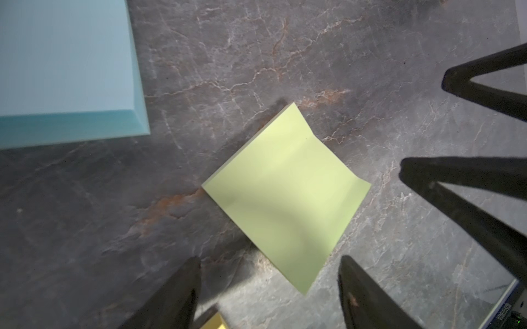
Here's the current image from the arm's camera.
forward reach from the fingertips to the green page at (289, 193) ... 0.04 meters.
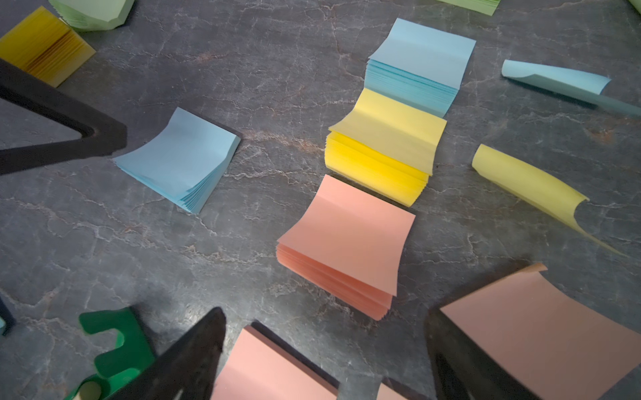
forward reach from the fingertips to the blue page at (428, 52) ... 0.17 meters.
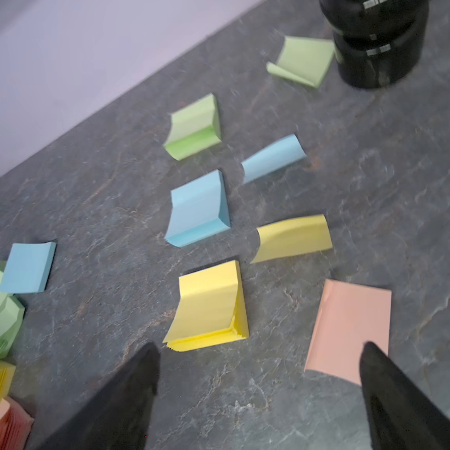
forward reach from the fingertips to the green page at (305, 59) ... 0.33 meters.
